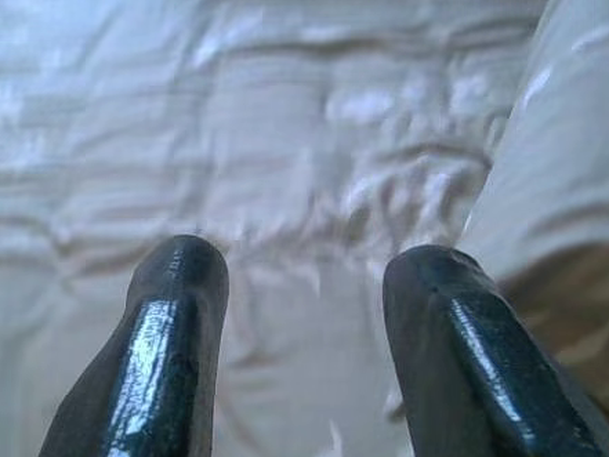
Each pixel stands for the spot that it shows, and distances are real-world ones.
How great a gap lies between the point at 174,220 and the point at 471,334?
0.463 m

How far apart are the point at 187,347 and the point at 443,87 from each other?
0.652m

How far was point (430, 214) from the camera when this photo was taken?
510 millimetres

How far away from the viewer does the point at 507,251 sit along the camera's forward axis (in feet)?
1.177

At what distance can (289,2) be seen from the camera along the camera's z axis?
79.2 cm

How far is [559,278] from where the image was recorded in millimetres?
343

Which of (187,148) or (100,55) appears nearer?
(187,148)

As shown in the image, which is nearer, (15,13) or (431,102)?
(431,102)

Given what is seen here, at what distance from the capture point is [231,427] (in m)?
0.377

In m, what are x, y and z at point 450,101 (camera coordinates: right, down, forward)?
(0.168, -0.146, 0.652)

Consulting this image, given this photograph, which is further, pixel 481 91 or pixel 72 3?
pixel 72 3

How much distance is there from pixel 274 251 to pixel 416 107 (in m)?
0.268

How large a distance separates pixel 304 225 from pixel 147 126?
0.228 m

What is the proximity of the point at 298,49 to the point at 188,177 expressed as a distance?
265 mm

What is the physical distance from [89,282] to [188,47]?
0.378 m

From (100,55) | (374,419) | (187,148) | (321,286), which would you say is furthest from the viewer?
(100,55)

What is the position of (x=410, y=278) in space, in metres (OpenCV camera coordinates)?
(0.017, 0.008, 0.093)

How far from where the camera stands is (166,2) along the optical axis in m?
0.786

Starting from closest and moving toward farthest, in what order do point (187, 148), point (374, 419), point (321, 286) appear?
point (374, 419)
point (321, 286)
point (187, 148)

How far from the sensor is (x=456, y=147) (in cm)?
59.0

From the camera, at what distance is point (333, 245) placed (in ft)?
1.610

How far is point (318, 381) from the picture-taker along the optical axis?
40.2 centimetres

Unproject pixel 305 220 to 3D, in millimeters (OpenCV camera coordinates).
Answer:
(1, -7, 510)
